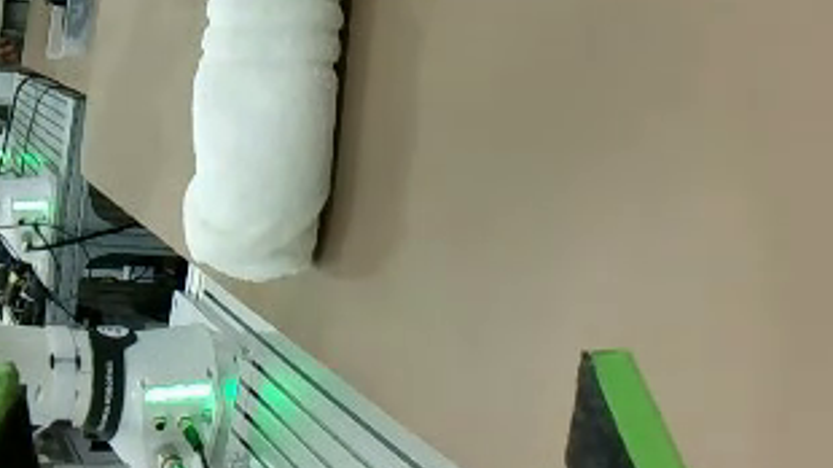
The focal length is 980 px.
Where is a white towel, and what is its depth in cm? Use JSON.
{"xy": [264, 95], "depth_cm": 55.1}
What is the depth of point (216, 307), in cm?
110.8
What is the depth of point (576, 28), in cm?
40.2
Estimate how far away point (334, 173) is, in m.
0.583
